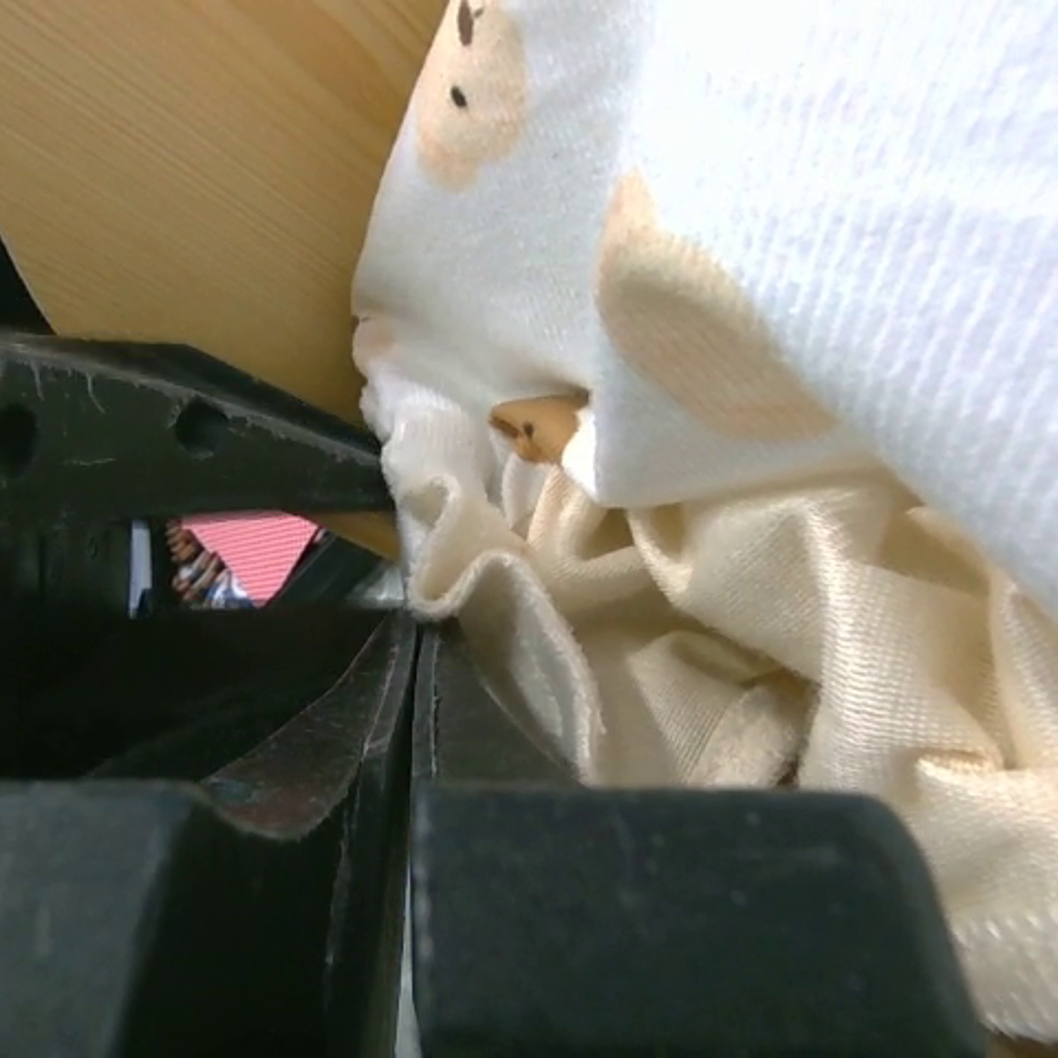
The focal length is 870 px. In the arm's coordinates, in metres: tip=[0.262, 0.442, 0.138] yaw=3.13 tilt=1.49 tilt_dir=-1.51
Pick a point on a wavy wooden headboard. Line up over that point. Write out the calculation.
Wavy wooden headboard: at (98, 137)
Spot straight below the gripper: (425, 631)
Gap right in the image ~ -0.010 m
Gap up in the image ~ 0.074 m
Image right, in the arm's axes = (cos(yaw), sin(yaw)) = (cos(3.13), sin(3.13)) = (-1.000, 0.012)
Image up, in the arm's axes = (-sin(yaw), cos(yaw)) = (-0.012, -1.000)
Move = gap right * image right + gap up * image up = -0.010 * (-1.000, 0.012) + 0.074 * (-0.012, -1.000) = (0.009, -0.074) m
New position = tip + move = (0.262, 0.442) + (0.009, -0.074) = (0.271, 0.368) m
Distance to move = sqrt(0.009**2 + (-0.074)**2) = 0.075 m
Already lined up (within 0.02 m)? 0.075 >= 0.02, so no
